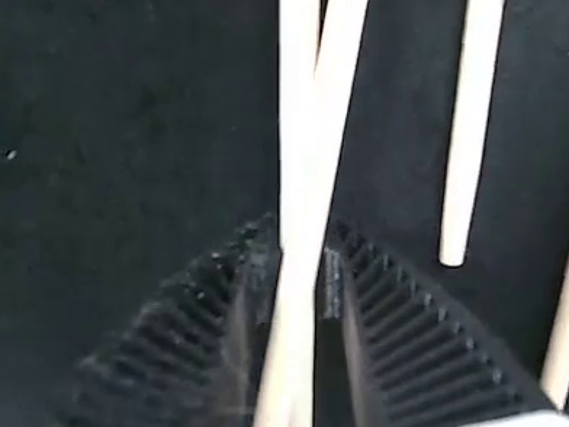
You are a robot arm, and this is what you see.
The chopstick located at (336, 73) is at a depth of 4.6 inches.
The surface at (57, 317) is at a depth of 5.5 inches.
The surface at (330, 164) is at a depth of 4.9 inches.
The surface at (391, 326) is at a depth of 4.0 inches.
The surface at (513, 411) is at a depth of 3.3 inches.
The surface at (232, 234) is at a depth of 4.8 inches.
